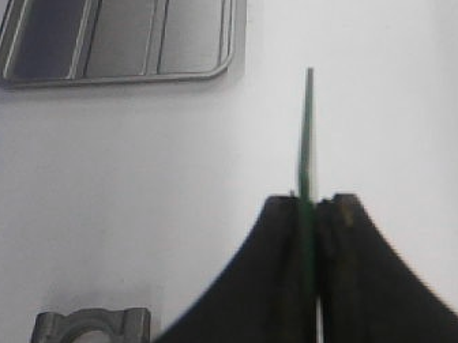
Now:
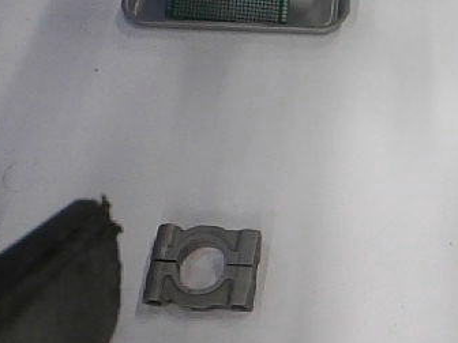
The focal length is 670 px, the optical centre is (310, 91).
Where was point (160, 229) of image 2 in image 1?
[38, 319]
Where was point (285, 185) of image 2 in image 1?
[175, 251]
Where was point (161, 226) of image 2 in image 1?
[39, 316]
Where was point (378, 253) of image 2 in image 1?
hidden
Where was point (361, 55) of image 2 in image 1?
[250, 98]
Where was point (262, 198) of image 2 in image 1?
[150, 267]
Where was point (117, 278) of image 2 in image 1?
on the gripper
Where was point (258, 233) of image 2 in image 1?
[145, 310]
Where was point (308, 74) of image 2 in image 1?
[195, 124]
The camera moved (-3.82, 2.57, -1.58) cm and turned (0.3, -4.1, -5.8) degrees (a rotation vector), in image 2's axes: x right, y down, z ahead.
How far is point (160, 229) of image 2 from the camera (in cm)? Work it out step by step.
Same point in image 1: (38, 319)
Lens distortion: small
With the camera's turn undone = (38, 319) rotated by (-0.3, 4.1, 5.8) degrees = (71, 291)
Shift in x = 71 - 160 = -89 px
Pixels from centre = 71 - 310 = -239 px
Depth = (focal length * move right - pixels from centre * move ahead) / shift = (670 * (-3.82) - (-239) * (-1.58)) / (-89) = (-2559.4 - 377.62) / (-89) = -2937.02 / (-89) = 33.0 cm
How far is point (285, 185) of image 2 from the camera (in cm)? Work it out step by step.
Same point in image 1: (175, 251)
Lens distortion: small
With the camera's turn undone = (175, 251) rotated by (-0.3, 4.1, 5.8) degrees = (209, 241)
Shift in x = 209 - 285 = -76 px
Pixels from centre = 209 - 310 = -101 px
Depth = (focal length * move right - pixels from centre * move ahead) / shift = (670 * (-3.82) - (-101) * (-1.58)) / (-76) = (-2559.4 - 159.58) / (-76) = -2718.98 / (-76) = 35.8 cm
